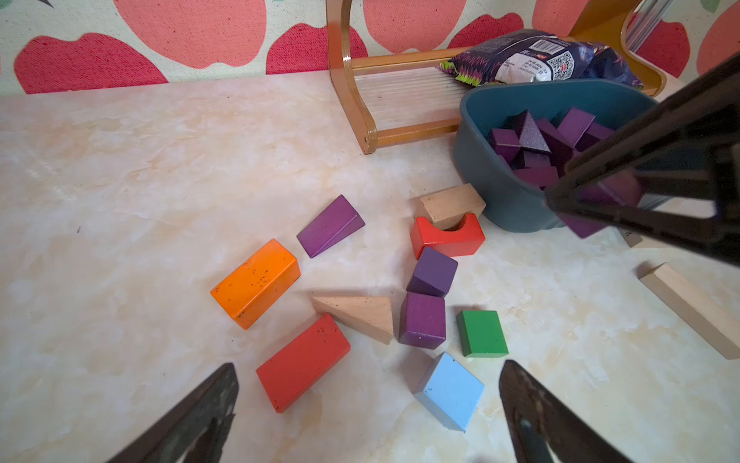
Operator: Does the hand's line of travel pass the purple brick at 337,222 at a distance of 0.02 metres or less?
Robot: No
Operator: how much further does the gripper need to advance to be level with the purple brick at 337,222
Robot: 0.155 metres
Operator: Left/right offset of the dark teal storage bin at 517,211 with respect to the end effector?
Robot: 0.135 metres right
